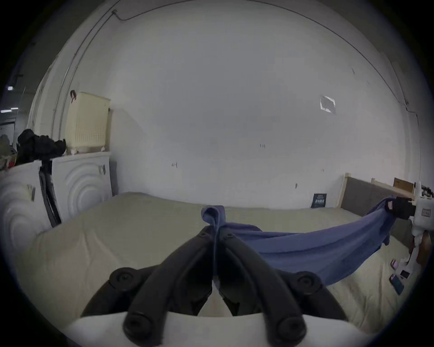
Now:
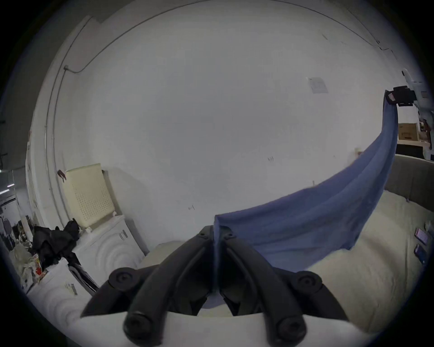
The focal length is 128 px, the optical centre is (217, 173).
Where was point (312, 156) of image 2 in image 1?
[301, 160]
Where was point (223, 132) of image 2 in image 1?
[229, 108]
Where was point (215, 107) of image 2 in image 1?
[230, 86]
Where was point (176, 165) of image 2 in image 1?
[177, 121]
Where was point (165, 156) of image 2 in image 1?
[171, 111]
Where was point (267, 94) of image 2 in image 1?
[278, 93]
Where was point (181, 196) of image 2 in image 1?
[170, 150]
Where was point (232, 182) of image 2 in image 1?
[221, 153]
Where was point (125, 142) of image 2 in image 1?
[141, 89]
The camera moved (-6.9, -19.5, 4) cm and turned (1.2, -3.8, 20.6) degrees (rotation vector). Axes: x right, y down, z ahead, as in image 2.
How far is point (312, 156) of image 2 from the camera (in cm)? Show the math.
Same point in image 1: (301, 160)
Lens distortion: too large to triangulate
Estimated depth ≈ 80.4 cm
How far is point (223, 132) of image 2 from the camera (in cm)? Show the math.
Same point in image 1: (229, 108)
Lens distortion: too large to triangulate
Estimated depth ≈ 81.6 cm
